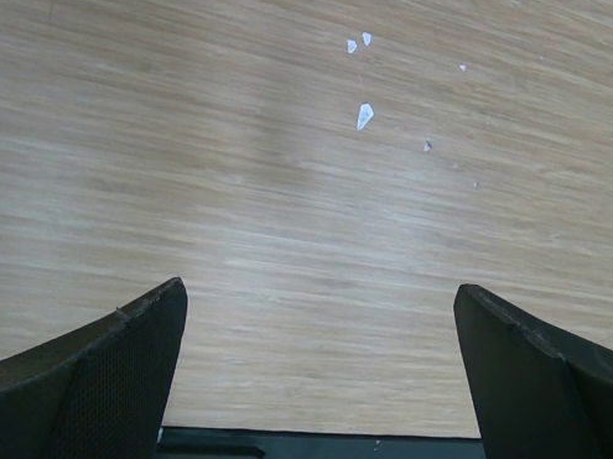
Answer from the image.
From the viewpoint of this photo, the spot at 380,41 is 289 millimeters away.
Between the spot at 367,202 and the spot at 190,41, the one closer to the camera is the spot at 190,41.
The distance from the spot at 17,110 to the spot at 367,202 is 202 millimeters.
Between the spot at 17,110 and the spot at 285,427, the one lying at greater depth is the spot at 285,427.
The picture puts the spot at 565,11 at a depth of 305 millimeters.
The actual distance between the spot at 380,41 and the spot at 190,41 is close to 110 millimeters.
